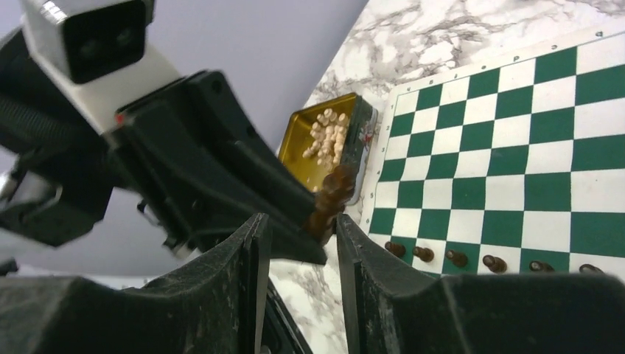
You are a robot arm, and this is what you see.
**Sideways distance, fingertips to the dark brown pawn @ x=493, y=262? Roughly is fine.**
Roughly 18 centimeters right.

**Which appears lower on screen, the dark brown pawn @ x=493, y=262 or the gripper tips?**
In the shot, the dark brown pawn @ x=493, y=262 appears lower than the gripper tips.

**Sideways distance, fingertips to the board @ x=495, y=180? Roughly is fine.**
Roughly 20 centimeters right.

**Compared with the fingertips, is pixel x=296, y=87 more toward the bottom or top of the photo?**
Pixel x=296, y=87 is nearer the top of the photo than the fingertips.

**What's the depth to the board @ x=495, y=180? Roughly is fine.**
About 34 centimeters from the camera.

